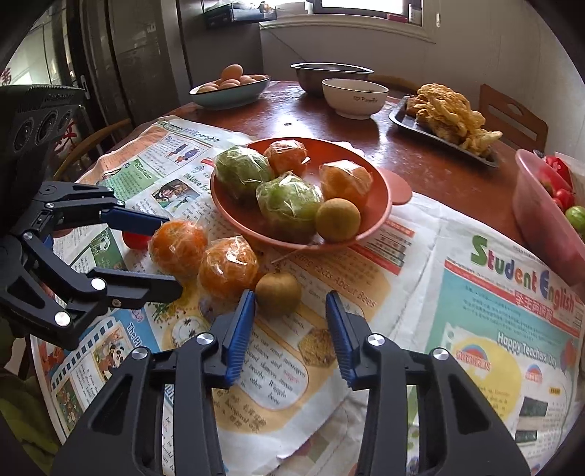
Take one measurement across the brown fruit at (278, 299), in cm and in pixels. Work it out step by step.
Physical size: about 2.5 cm
Edge pixels: (275, 272), (281, 316)
Apparent size = sqrt((281 - 275)^2 + (316 - 272)^2) = 44 px
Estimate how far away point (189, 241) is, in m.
0.13
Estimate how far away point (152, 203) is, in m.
0.21
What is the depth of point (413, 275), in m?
0.14
